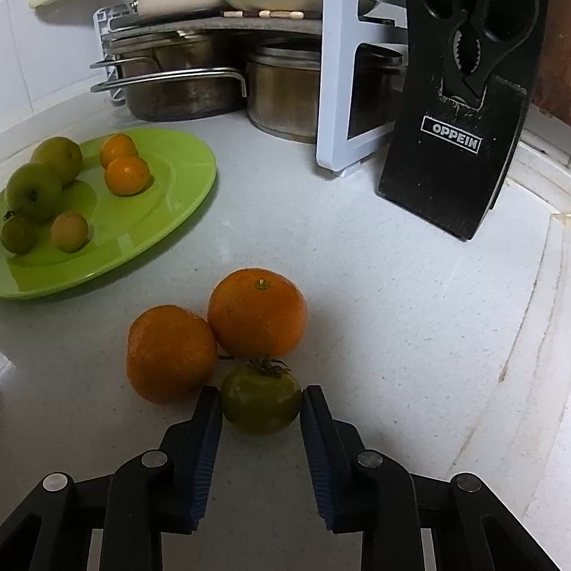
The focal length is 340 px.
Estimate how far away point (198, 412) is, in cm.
10.1
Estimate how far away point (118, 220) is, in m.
0.218
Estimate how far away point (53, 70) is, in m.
0.332
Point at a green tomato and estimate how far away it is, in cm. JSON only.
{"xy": [260, 396], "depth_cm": 11.0}
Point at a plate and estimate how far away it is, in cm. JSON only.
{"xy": [123, 225], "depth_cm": 21.3}
